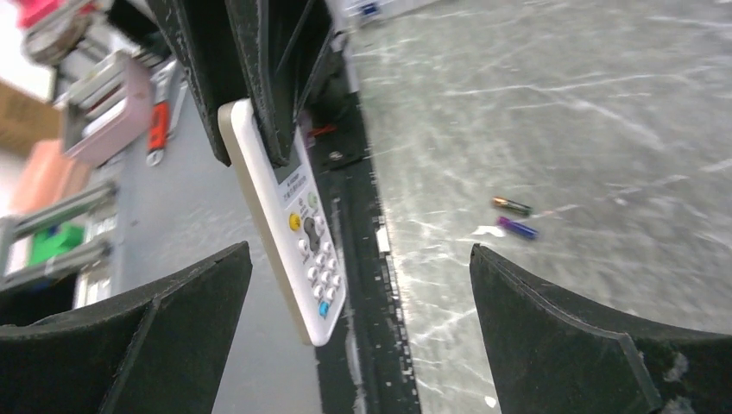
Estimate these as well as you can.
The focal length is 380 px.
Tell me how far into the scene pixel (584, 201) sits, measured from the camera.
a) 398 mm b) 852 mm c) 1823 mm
a)
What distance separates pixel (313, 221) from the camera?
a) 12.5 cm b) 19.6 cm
b)
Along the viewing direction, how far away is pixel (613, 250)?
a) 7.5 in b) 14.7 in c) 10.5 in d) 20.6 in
b)
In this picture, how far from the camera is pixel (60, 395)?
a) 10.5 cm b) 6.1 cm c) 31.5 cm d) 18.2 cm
b)
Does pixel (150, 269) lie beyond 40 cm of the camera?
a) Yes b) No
a)
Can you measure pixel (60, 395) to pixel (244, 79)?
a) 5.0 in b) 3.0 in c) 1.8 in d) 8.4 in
a)
